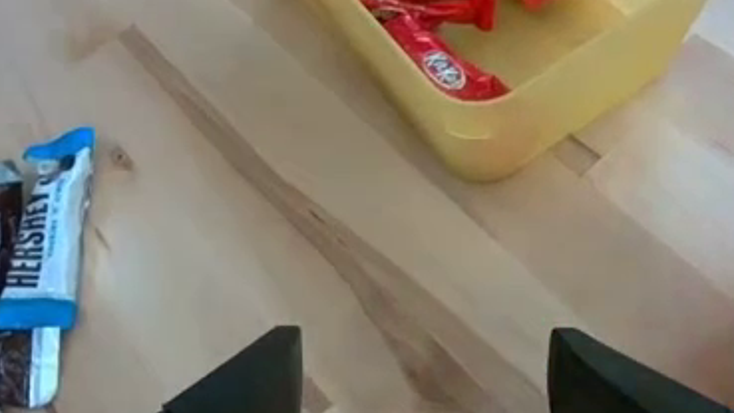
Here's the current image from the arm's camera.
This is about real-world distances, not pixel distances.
the spot at pixel (653, 310) to the spot at pixel (496, 386) straight line - 6 centimeters
farther target (the spot at pixel (456, 278), the spot at pixel (565, 346)) - The spot at pixel (456, 278)
measured depth of the spot at pixel (653, 310) - 23 centimeters
